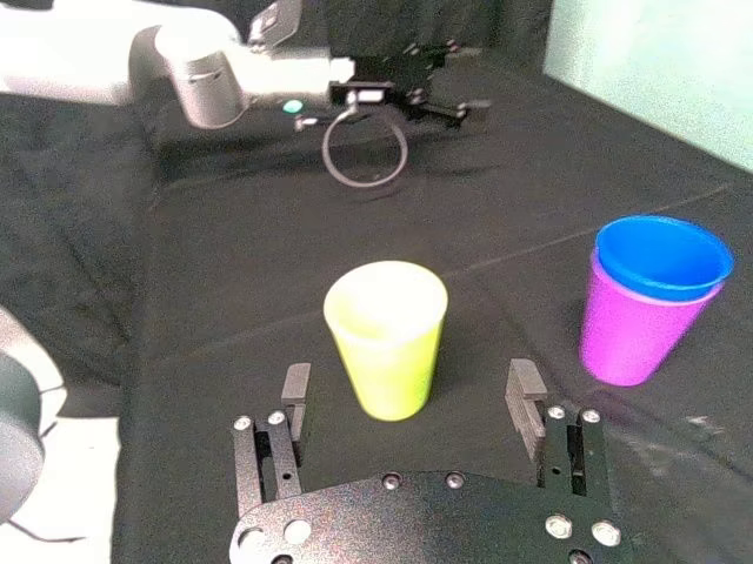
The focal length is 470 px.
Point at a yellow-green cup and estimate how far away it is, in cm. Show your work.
Position in the image: (385, 308)
Opposite edges: (364, 409), (394, 261)
Size in pixels = √((394 − 364)² + (409 − 261)²) = 151 px
Actual size ≈ 9.5 cm
Distance = focal length × actual size / size in pixels = 470 × 9.5 / 151 = 29.6 cm
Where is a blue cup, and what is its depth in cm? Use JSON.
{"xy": [667, 259], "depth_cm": 27.5}
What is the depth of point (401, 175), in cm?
51.7
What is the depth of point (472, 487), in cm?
12.4
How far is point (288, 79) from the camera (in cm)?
41.8
